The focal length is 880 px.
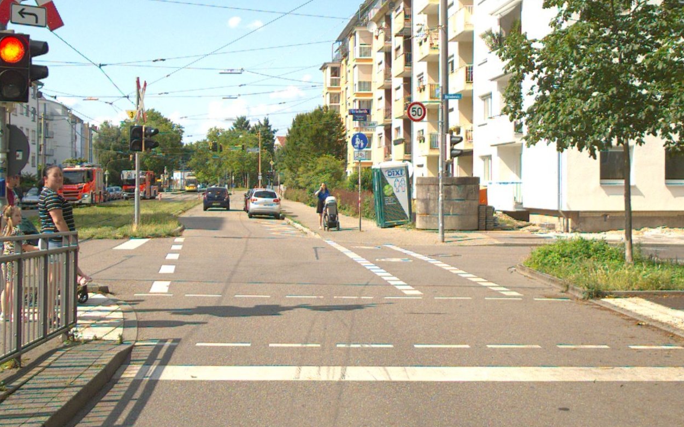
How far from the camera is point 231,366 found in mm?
7472

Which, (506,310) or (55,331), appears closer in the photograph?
(55,331)

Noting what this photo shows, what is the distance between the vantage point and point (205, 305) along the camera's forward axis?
11.3 metres

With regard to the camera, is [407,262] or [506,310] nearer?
[506,310]

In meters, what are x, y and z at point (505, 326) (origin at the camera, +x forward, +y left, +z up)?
(9.67, -1.77, -1.17)

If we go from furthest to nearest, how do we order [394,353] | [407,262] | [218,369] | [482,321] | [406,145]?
1. [406,145]
2. [407,262]
3. [482,321]
4. [394,353]
5. [218,369]

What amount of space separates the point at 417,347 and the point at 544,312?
2.96 meters

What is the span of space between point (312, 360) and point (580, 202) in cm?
2551

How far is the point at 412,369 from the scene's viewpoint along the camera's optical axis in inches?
288

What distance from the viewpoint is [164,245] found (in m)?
22.5

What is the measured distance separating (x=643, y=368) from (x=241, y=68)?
4770cm

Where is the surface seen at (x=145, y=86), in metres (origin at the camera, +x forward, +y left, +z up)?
(26.74, 6.04, 3.71)

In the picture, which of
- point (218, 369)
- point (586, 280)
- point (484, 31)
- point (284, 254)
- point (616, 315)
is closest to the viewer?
point (218, 369)

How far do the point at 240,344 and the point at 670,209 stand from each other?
1065 inches

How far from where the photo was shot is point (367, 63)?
7507cm

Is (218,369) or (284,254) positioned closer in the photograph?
(218,369)

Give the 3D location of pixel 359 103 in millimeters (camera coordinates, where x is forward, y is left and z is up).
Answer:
(75428, -1511, 8993)

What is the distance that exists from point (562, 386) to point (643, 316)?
4.14m

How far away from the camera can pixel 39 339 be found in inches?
281

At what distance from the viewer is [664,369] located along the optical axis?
24.4ft

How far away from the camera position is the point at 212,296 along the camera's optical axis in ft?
40.1

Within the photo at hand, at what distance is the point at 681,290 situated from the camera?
12.7 metres

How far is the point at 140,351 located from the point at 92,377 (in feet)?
4.94
